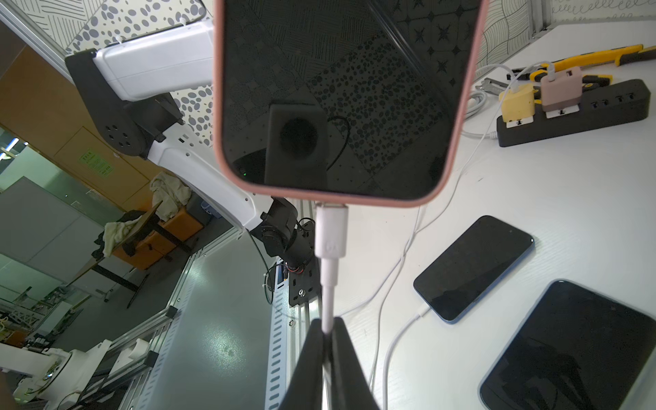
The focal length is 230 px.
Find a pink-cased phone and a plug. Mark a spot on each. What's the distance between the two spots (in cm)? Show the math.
Pink-cased phone: at (288, 192), depth ≈ 7.7 cm
Plug: at (518, 106), depth ≈ 37.1 cm
Gap across the image ≈ 35.4 cm
Depth gap = 37.1 - 7.7 = 29.4 cm
Total distance = √(gap across the image² + depth gap²) = √(35.4² + 29.4²) = 46.0 cm
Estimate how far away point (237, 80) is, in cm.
6.8
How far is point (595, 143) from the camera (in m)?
0.32
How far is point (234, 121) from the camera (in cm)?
7.1
